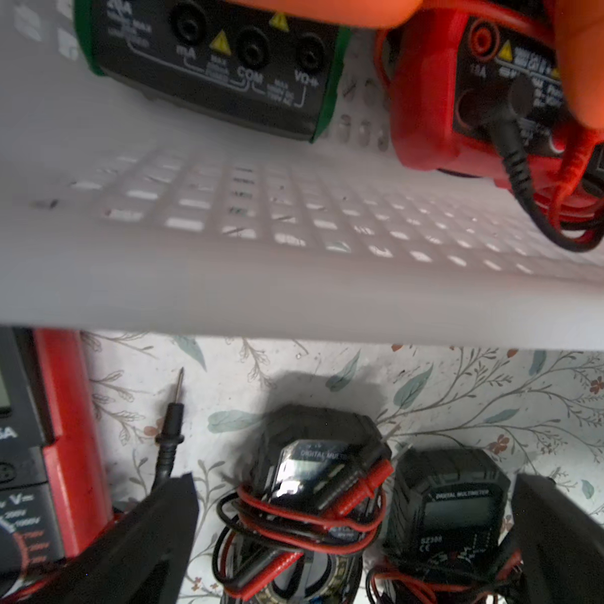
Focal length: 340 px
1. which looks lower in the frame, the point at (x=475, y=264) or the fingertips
the fingertips
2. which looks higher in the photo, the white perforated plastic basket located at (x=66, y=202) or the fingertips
the white perforated plastic basket located at (x=66, y=202)
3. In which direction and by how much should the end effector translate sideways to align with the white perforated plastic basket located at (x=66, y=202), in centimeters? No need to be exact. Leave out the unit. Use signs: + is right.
-5
